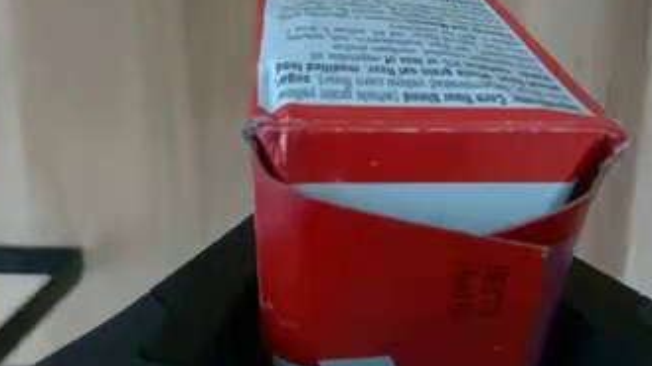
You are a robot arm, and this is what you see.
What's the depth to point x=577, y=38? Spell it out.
Eight inches.

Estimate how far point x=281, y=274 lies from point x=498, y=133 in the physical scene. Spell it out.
One inch.

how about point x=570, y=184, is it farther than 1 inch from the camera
Yes.

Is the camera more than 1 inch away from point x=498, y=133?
Yes.

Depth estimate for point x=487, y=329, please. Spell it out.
Three inches.

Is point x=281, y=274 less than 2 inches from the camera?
No.

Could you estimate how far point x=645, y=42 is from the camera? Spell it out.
Eight inches.

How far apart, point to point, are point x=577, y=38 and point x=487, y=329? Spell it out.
Seven inches.

